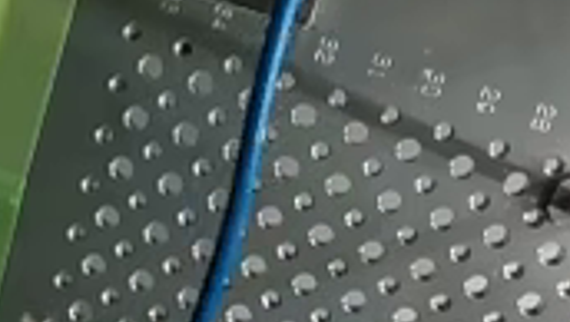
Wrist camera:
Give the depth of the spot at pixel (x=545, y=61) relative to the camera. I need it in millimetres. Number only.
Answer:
365
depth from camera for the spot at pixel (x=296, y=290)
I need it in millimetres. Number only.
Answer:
380
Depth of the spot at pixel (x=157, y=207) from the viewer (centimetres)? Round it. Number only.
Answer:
38
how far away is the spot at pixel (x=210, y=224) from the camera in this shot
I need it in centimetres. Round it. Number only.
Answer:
38
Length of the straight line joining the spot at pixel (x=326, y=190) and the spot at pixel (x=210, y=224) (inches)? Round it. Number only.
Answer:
2
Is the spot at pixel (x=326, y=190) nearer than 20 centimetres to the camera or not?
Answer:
Nope
